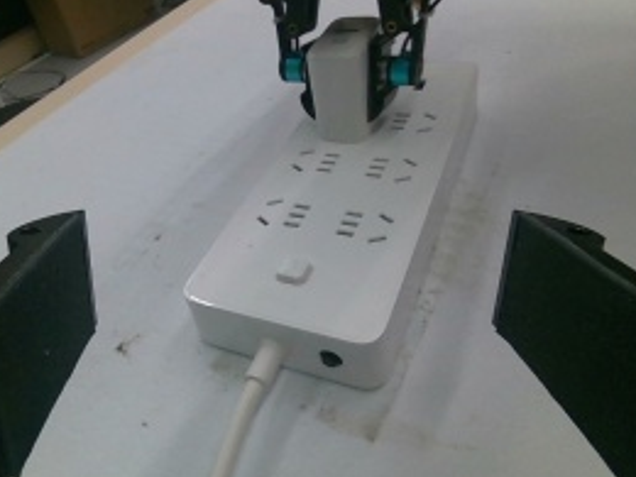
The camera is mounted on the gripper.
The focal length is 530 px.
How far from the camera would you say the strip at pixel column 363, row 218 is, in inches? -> 9 in.
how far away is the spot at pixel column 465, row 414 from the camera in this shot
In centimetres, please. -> 20 cm.
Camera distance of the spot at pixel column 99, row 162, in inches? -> 14 in.
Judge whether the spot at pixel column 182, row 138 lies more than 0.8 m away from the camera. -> No.
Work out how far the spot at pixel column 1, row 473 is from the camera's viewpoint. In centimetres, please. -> 7 cm.
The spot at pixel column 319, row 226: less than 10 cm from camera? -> No.
